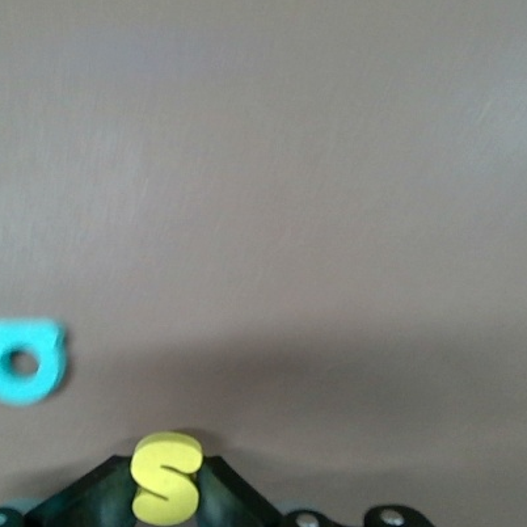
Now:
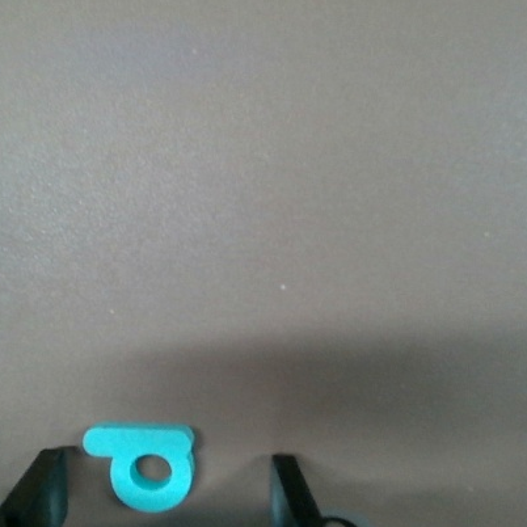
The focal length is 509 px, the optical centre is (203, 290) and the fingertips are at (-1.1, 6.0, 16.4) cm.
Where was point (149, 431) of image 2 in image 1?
[19, 325]
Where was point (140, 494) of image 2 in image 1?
[7, 386]
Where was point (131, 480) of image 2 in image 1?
out of view
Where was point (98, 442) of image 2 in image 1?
out of view
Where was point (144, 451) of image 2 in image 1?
[13, 342]
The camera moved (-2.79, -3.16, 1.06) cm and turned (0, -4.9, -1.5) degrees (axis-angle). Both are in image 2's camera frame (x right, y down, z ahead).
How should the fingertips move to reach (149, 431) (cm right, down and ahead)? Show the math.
In image 1: (19, 325)
Lens distortion: small
Corrected for the turn = (19, 325) rotated by (0, 4.9, 1.5) degrees = (66, 320)
Shift in y = 320 - 431 = -111 px
Pixels from centre = 320 - 290 = 30 px
Depth = (focal length * move down - pixels from centre * move ahead) / shift = (509 * (-3.16) - 30 * 1.06) / (-111) = (-1608.44 - 31.8) / (-111) = -1640.24 / (-111) = 14.8 cm
Right of the camera = (x - centre x) * depth / focal length = (149 - 203) * 14.8 / 509 = -1.6 cm
Down from the camera = (y - centre y) * depth / focal length = (431 - 290) * 14.8 / 509 = 4.1 cm
From the fingertips = (right, down, depth) - fingertips = (-1.6, 4.1, 14.8) - (-1.1, 6.0, 16.4) = (-0.5, -1.9, -1.6) cm
Would the fingertips close on that exact spot? no
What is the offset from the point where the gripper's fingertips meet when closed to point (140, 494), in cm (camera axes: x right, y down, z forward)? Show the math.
In image 1: (7, 386)
Lens distortion: small
Corrected for the turn = (7, 386) rotated by (0, 4.9, 1.5) degrees = (53, 379)
Shift in y = 379 - 494 = -115 px
Pixels from centre = 379 - 290 = 89 px
Depth = (focal length * move down - pixels from centre * move ahead) / shift = (509 * (-3.16) - 89 * 1.06) / (-115) = (-1608.44 - 94.34) / (-115) = -1702.78 / (-115) = 14.8 cm
Right of the camera = (x - centre x) * depth / focal length = (140 - 203) * 14.8 / 509 = -1.8 cm
Down from the camera = (y - centre y) * depth / focal length = (494 - 290) * 14.8 / 509 = 5.9 cm
From the fingertips = (right, down, depth) - fingertips = (-1.8, 5.9, 14.8) - (-1.1, 6.0, 16.4) = (-0.7, -0.1, -1.6) cm
Would the fingertips close on that exact spot? yes
